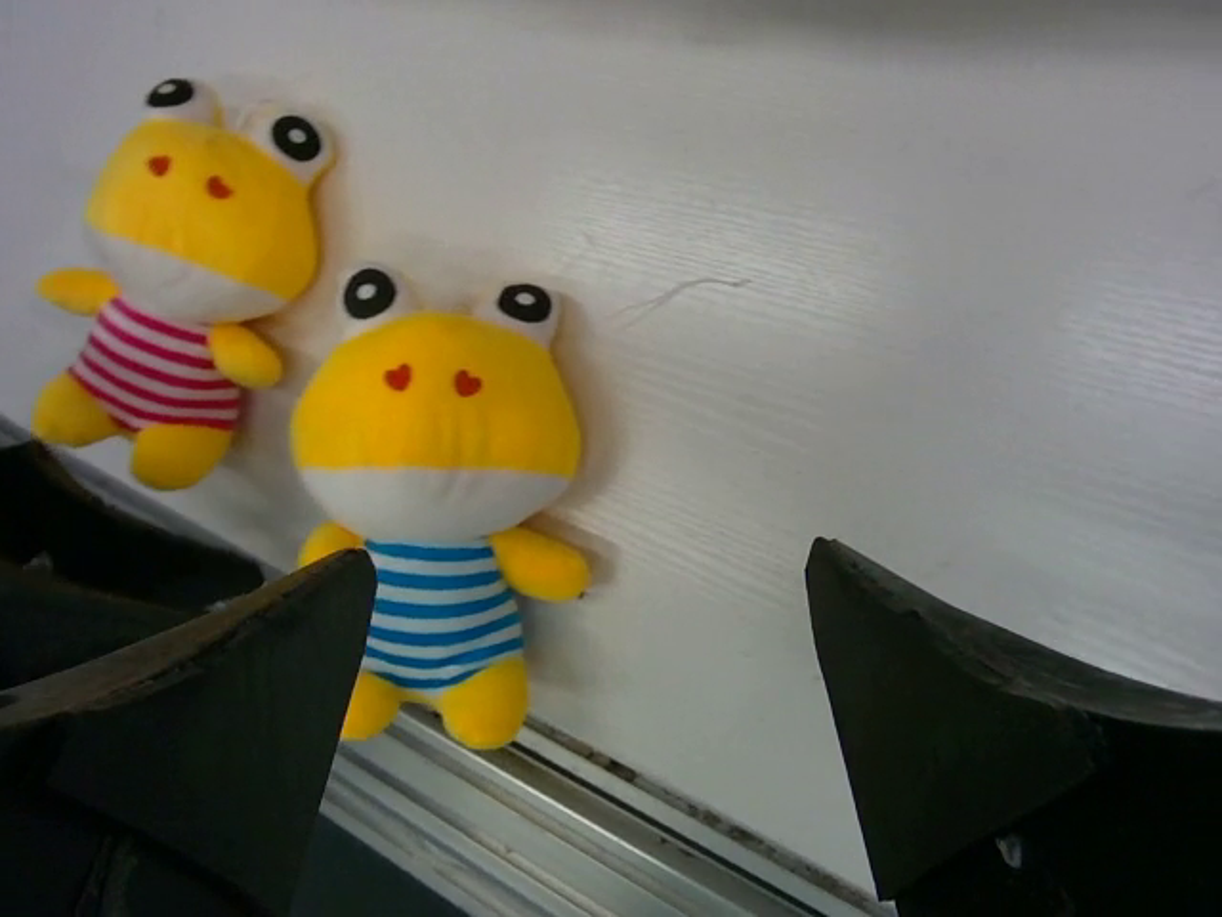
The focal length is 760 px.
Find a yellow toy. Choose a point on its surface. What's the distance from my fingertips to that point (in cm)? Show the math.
Where the fingertips would meet: at (588, 561), depth: about 14.9 cm
Yellow toy: at (197, 214), depth: about 34.8 cm
Forward = object depth - fingertip depth = 34.8 - 14.9 = 19.9 cm
Right of the fingertips: about -18.9 cm
Down from the fingertips: about -13.5 cm
Straight-line distance = sqrt(forward^2 + right^2 + down^2) = sqrt(19.9^2 + (-18.9)^2 + (-13.5)^2) = 30.6 cm
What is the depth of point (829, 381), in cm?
29.5
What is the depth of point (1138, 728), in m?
0.06
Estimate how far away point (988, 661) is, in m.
0.09
